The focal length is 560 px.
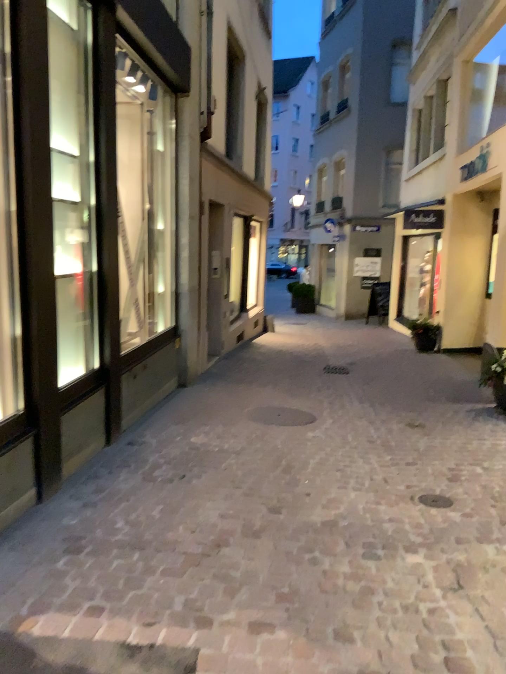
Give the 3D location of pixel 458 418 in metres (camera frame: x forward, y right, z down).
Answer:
(4.88, 1.80, 0.78)

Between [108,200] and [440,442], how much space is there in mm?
3083

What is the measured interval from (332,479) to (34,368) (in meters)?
1.97

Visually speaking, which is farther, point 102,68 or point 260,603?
point 102,68

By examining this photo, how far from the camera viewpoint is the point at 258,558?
2592 mm

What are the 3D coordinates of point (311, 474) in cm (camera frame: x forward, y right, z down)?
(373, 39, 96)

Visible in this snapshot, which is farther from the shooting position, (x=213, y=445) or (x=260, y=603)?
(x=213, y=445)

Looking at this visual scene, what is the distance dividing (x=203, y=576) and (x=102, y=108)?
308 centimetres

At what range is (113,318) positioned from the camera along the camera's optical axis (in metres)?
4.05

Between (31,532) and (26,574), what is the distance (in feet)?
1.26

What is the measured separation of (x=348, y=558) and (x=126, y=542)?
1053 mm

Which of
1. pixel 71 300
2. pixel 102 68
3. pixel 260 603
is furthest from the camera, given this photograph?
pixel 102 68

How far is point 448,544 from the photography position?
2812 millimetres

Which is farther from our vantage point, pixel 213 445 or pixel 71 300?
pixel 213 445

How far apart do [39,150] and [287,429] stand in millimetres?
2880

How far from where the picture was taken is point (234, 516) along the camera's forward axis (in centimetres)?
303

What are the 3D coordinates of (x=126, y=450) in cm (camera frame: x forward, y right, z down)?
(403, -90, 87)

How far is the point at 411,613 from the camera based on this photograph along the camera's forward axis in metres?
2.22

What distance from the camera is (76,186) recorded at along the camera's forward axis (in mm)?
3398

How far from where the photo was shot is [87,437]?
3.88m

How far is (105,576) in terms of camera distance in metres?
2.36

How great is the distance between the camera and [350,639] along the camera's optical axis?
2043mm

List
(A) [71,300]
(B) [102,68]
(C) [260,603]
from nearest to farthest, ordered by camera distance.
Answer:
(C) [260,603] → (A) [71,300] → (B) [102,68]
